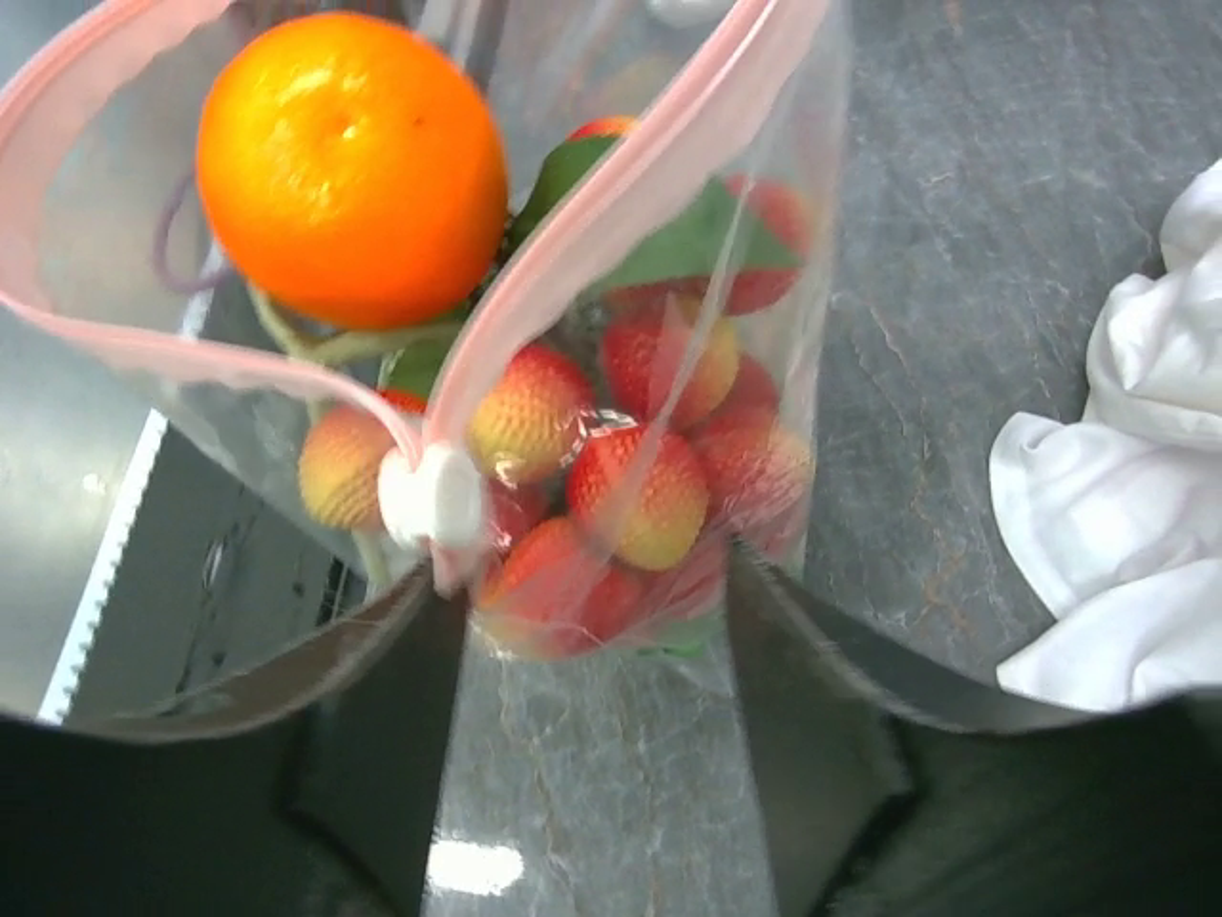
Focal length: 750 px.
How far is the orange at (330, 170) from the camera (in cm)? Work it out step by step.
Physical span ≈ 7.2 cm
Endpoints: (197, 170), (505, 170)
Apparent span = 505 - 197 = 308 px
Depth = focal length × physical span / apparent span = 750 × 7.2 / 308 = 17.5 cm
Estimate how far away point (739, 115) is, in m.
0.107
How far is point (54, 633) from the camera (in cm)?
38.6
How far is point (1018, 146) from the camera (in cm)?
49.8
